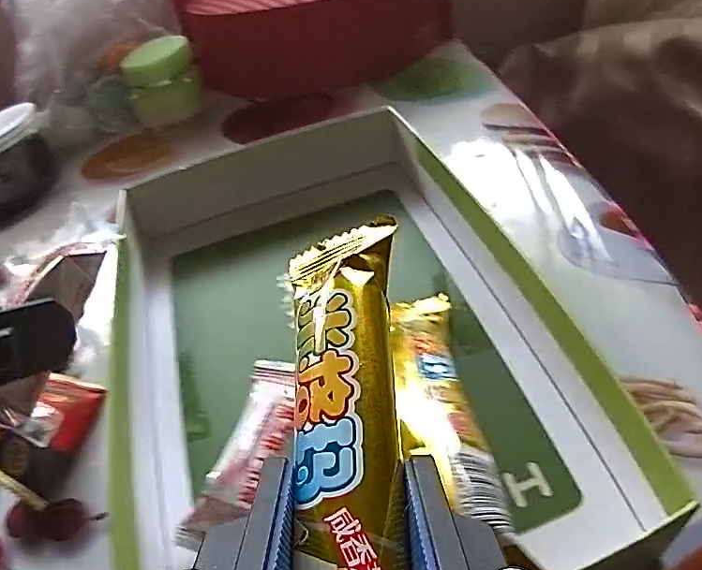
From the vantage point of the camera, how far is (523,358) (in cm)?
20.1

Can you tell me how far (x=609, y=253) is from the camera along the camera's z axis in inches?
9.28

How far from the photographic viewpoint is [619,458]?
159 millimetres

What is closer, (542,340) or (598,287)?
(542,340)

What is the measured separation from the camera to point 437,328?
19.7 centimetres

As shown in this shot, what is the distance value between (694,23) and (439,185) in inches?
16.39

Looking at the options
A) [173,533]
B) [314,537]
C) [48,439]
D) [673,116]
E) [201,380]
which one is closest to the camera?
[314,537]

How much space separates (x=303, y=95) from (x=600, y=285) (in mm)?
274

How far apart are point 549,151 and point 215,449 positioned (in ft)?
0.777

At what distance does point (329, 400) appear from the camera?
0.390ft

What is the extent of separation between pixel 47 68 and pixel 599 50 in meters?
0.520

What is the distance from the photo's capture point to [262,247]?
0.277 metres

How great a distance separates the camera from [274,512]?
96 millimetres

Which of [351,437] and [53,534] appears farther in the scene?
[53,534]

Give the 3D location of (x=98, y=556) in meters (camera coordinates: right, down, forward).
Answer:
(-0.088, 0.094, 0.171)

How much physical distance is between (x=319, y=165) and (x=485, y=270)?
0.382 ft

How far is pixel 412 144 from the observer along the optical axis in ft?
0.902

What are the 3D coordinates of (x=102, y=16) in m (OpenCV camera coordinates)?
(-0.203, -0.226, 0.408)

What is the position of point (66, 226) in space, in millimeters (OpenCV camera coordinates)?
(-184, -41, 340)

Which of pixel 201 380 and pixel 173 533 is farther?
pixel 201 380

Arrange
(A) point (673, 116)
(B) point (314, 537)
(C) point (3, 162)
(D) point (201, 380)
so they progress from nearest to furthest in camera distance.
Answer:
(B) point (314, 537), (D) point (201, 380), (C) point (3, 162), (A) point (673, 116)

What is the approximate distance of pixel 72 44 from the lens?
0.407 metres

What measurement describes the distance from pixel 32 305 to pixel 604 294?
0.669 ft
